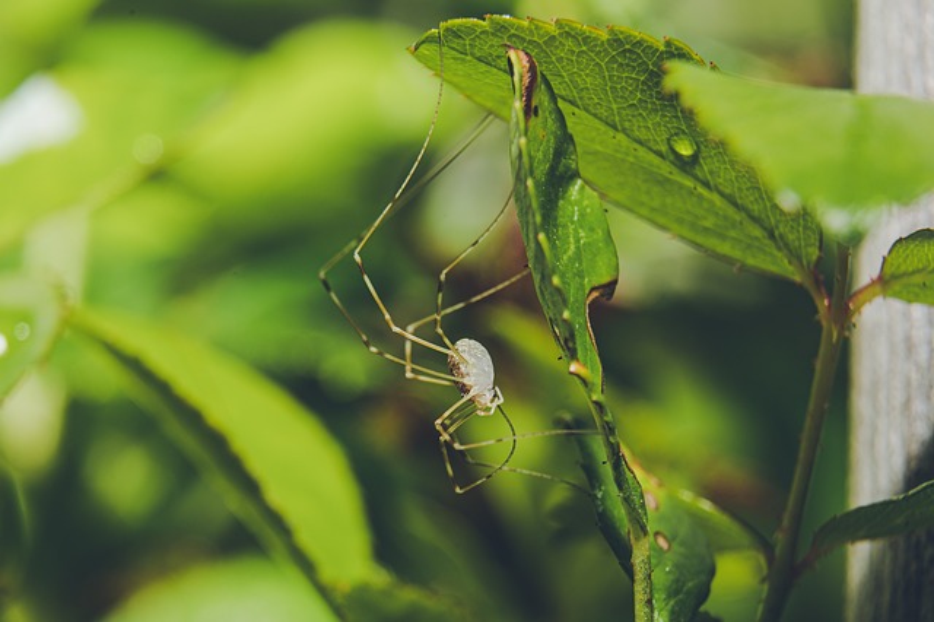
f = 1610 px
Seen from the camera, the green leaf at pixel x=562, y=238 lies at a depth of 18.8 cm.
The direct distance between the green leaf at pixel x=562, y=238 and the sunlit leaf at pixel x=632, y=133 works out to 2.2 cm.
The longest visible dimension of the green leaf at pixel x=562, y=238 is 5.7 cm.
Taking its longest dimension, the sunlit leaf at pixel x=632, y=133 measures about 5.3 cm.
The estimated depth of the sunlit leaf at pixel x=632, y=133 from the camera is 20.3 cm.
